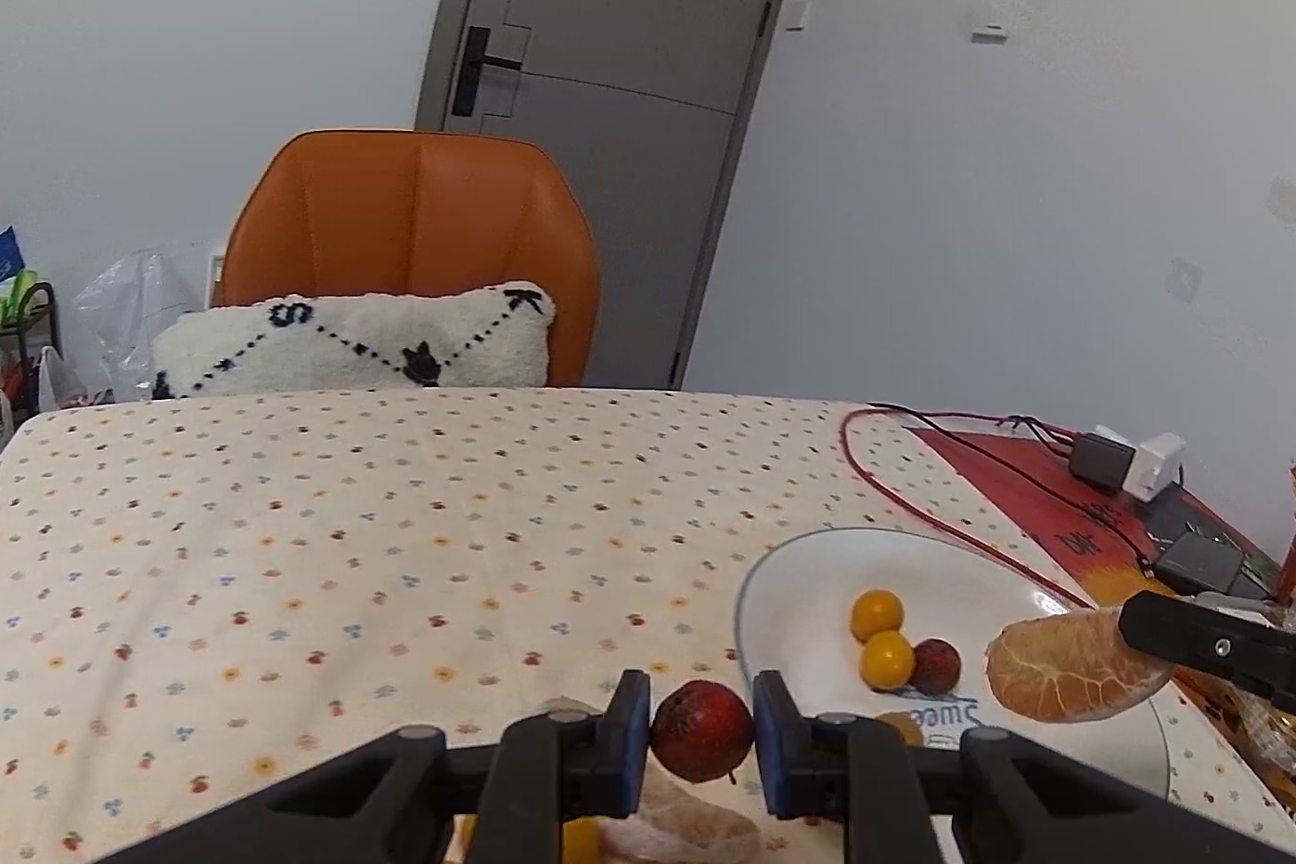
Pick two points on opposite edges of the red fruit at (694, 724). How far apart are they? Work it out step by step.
Real size ≈ 1.9 cm
Edge pixels: (667, 697), (736, 766)
Size in pixels = √((736 - 667)² + (766 - 697)²) = 98 px
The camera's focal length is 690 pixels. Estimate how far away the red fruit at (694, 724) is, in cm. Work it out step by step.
Depth = focal length × real size / size in pixels = 690 × 1.9 / 98 = 13.4 cm
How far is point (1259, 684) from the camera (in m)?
0.128
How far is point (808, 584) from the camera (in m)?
0.314
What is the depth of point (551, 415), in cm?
46.1
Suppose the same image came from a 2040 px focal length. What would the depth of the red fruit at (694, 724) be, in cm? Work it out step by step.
Depth = focal length × real size / size in pixels = 2040 × 1.9 / 98 = 39.6 cm
